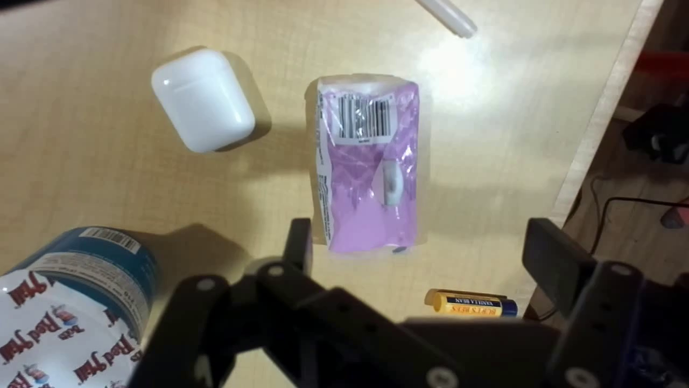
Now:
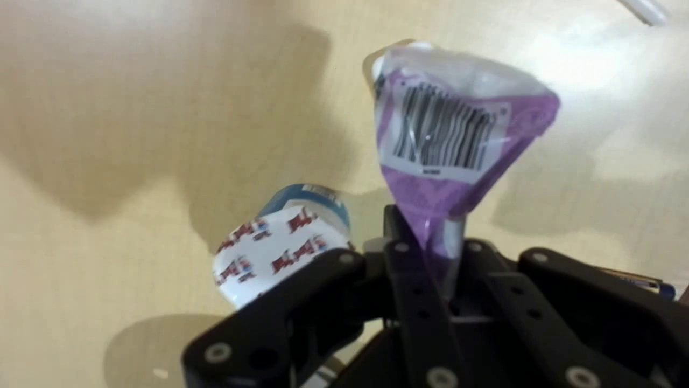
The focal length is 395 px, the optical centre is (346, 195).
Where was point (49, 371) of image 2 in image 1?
out of view
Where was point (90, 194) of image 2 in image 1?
out of view
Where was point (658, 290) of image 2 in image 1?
[500, 308]
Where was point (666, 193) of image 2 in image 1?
[499, 209]
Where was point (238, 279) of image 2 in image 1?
out of view
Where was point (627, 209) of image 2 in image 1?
[465, 227]
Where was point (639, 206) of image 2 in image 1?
[476, 223]
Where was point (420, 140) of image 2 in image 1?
moved
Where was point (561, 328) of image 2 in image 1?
on the gripper
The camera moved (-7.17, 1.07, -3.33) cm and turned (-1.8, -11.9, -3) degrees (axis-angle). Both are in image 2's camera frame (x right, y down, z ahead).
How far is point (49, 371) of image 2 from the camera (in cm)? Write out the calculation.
In image 1: out of view, so can't triangulate
Depth ≈ 42.1 cm
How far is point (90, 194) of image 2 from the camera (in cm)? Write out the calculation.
In image 1: out of view, so can't triangulate
Depth ≈ 33.4 cm
